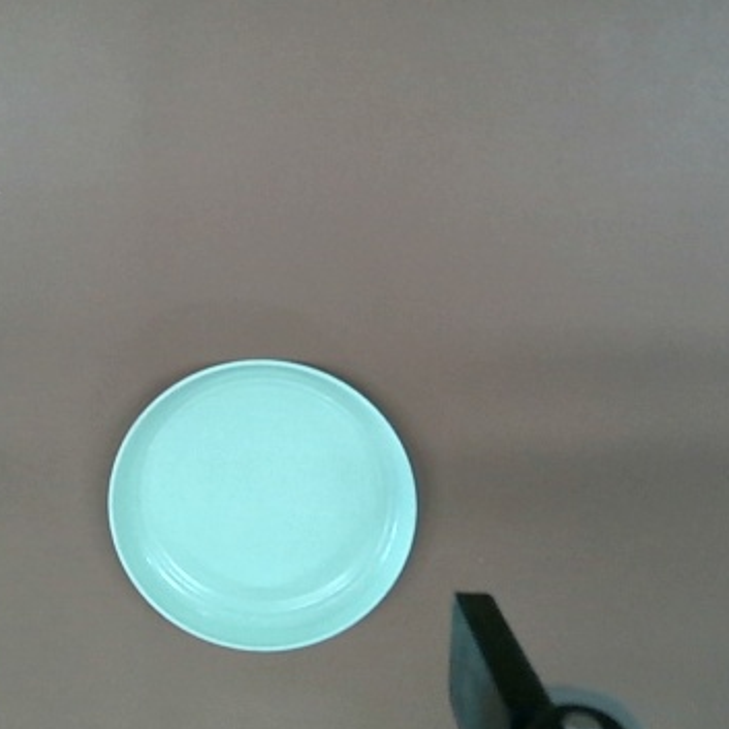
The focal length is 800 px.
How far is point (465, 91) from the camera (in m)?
0.489
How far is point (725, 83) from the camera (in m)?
0.483
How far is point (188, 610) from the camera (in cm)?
53.8
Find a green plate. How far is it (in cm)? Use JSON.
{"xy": [261, 506], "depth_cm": 53.3}
